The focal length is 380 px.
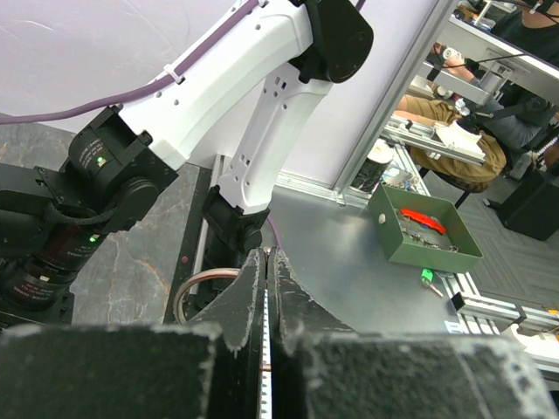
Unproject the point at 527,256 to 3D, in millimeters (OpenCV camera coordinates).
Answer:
(1775, 336, 2716)

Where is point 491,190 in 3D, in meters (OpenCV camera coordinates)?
(1.861, -0.165, 3.334)

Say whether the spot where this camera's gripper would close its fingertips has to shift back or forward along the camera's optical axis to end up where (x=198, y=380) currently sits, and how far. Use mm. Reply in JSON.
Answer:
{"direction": "back", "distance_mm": 119}

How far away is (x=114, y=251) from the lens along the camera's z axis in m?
0.56

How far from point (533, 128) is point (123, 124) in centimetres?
150.4

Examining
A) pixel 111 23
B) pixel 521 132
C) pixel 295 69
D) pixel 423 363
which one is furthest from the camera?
pixel 521 132

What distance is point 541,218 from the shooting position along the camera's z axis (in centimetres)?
292.7

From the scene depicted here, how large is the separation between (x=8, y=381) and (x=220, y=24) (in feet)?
1.13

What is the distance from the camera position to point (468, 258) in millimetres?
783

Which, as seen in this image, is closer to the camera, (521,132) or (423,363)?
(423,363)

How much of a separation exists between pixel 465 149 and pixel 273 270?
55.28 inches

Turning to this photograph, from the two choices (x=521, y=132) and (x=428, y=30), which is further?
(x=521, y=132)

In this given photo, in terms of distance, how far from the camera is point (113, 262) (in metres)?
0.55

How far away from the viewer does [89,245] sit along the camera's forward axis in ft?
1.07

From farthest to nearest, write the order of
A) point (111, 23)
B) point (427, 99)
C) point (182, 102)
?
point (427, 99), point (111, 23), point (182, 102)

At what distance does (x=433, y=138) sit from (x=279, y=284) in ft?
4.61

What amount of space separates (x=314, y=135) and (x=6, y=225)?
629mm

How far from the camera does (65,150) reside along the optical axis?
2.238 feet

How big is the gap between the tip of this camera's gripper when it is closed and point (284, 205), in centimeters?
64.3

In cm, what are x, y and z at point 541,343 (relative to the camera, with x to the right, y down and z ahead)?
(51.4, 26.4, 74.3)

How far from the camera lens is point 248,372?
4.5 centimetres

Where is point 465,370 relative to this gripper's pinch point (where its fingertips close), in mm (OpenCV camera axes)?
(20, -6, -118)

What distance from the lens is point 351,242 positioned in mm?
779

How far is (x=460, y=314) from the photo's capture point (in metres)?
0.73

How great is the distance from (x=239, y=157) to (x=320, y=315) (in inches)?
16.06

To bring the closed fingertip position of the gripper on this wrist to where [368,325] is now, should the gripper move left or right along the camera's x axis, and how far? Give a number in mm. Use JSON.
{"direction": "right", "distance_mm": 151}

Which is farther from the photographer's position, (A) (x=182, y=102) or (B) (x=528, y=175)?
(B) (x=528, y=175)
